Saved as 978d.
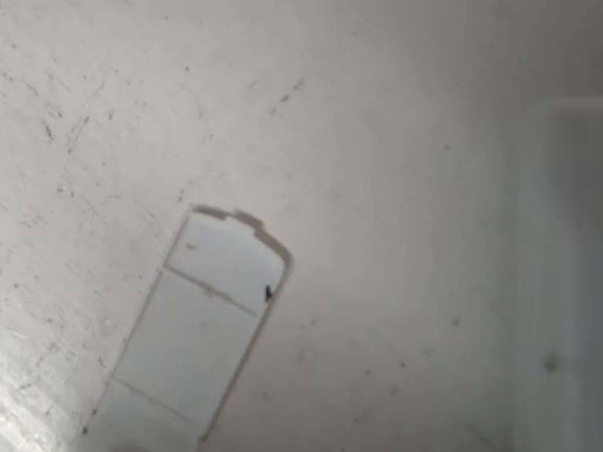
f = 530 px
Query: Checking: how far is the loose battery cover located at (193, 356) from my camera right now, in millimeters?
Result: 117 millimeters.
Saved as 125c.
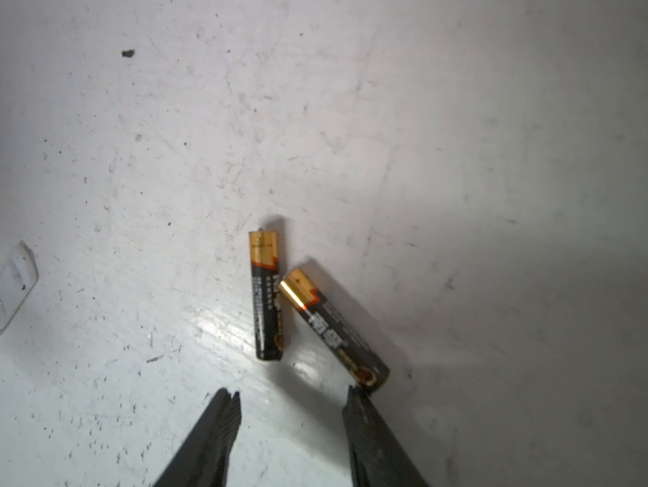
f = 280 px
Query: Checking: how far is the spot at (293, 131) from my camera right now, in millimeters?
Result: 101 millimeters.
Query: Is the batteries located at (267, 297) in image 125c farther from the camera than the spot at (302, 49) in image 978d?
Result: Nope.
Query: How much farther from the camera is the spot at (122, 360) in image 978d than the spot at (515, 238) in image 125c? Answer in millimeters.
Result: 28 millimeters.
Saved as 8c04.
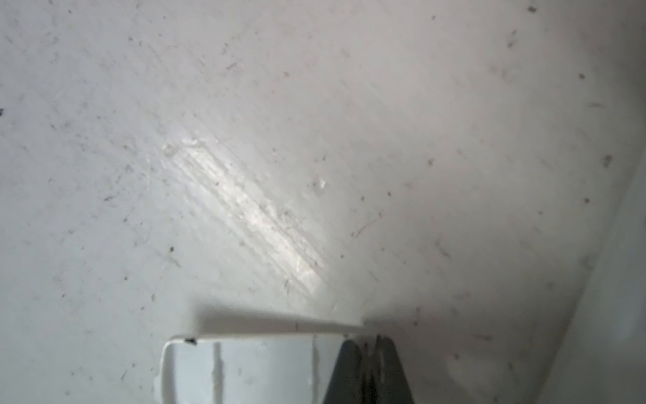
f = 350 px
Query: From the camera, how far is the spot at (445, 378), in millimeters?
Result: 100 millimeters.
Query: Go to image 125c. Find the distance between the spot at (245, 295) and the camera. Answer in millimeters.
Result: 109 millimeters.
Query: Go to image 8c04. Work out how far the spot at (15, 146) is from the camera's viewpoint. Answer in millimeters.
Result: 116 millimeters.
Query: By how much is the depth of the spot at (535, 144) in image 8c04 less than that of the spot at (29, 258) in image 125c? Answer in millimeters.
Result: 63 millimeters.
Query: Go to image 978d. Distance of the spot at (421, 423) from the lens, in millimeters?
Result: 124 millimeters.
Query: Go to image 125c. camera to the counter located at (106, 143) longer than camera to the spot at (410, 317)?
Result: Yep.
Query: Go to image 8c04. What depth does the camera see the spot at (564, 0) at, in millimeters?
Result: 71 millimeters.
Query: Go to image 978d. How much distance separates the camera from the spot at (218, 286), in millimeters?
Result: 118 millimeters.
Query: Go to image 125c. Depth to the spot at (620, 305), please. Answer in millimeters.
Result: 82 millimeters.
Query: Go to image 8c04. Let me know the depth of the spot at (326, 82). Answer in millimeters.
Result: 89 millimeters.
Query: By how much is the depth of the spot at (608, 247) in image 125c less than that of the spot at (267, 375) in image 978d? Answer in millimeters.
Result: 38 millimeters.
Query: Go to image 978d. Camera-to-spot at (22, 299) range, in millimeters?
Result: 111 millimeters.
